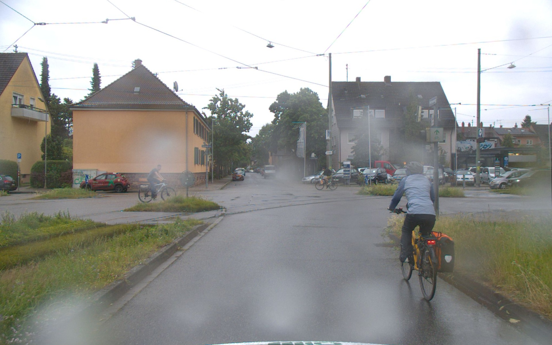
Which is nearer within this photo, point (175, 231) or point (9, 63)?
point (175, 231)

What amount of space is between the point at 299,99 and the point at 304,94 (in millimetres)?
1832

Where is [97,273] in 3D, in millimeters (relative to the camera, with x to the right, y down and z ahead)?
(-2289, 1234, 5794)

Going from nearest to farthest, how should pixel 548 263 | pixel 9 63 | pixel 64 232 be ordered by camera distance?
1. pixel 548 263
2. pixel 64 232
3. pixel 9 63

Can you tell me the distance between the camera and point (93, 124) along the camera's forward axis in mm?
40506

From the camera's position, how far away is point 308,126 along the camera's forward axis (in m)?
57.3

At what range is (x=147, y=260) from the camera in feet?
22.7

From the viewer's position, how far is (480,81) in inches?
1649

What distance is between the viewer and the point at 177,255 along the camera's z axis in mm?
8325

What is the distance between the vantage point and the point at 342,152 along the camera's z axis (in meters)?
62.1

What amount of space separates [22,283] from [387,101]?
2521 inches

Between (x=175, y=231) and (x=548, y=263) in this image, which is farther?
(x=175, y=231)

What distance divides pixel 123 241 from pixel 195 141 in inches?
1374

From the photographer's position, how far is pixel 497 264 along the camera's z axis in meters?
6.60

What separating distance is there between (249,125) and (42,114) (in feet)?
87.3

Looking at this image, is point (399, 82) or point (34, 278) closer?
point (34, 278)

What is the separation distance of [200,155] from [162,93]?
766 centimetres

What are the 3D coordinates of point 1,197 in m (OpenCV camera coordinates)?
(-17.48, 1.63, 29.11)

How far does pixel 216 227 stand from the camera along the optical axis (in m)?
12.5

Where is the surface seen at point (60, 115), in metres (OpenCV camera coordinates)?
(-37.95, -8.93, 79.98)

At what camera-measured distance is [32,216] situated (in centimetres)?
1145

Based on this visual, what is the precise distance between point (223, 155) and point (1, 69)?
28.6 m

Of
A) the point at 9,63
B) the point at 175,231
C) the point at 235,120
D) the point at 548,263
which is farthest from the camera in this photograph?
the point at 235,120
